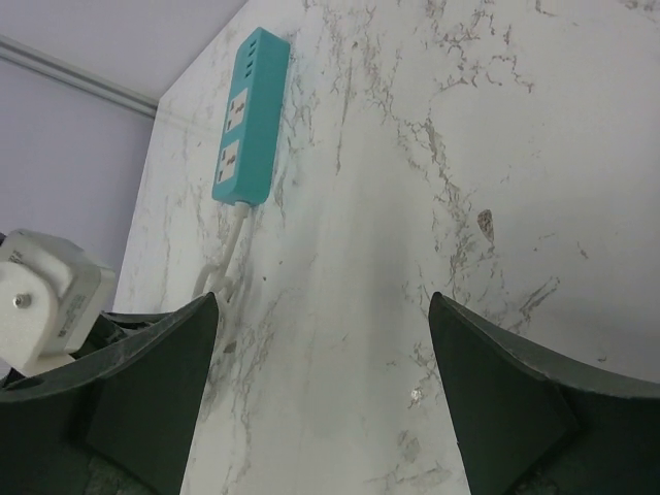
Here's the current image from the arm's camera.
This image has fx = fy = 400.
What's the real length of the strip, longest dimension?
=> around 150 mm
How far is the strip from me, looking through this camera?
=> around 337 mm
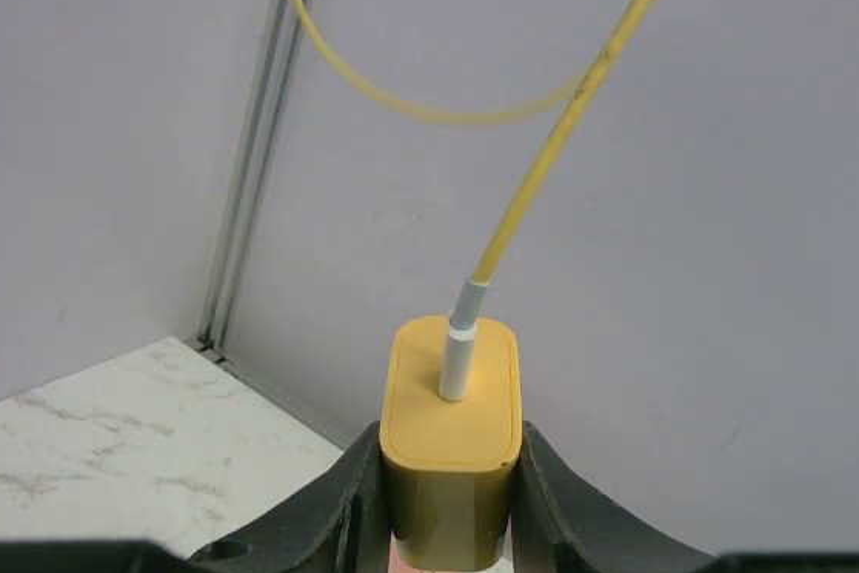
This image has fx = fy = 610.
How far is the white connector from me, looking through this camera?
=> around 116 mm
